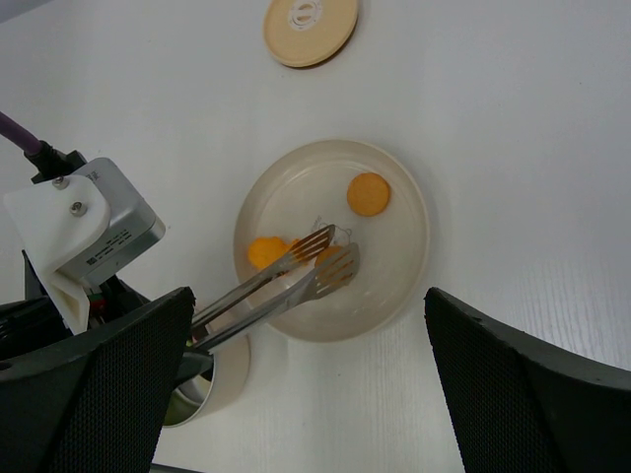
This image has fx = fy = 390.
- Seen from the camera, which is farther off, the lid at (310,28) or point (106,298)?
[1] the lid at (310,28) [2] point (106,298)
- 1
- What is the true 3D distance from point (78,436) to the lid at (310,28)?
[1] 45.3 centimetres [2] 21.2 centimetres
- 1
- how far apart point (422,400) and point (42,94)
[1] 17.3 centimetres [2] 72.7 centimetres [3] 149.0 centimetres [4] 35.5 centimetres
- 2
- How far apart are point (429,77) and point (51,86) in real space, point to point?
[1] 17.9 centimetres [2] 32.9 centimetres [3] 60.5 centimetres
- 3
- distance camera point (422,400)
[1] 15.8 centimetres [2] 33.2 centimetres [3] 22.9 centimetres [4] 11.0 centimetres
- 2
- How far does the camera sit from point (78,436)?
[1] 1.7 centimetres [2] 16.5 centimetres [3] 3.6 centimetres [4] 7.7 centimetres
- 4
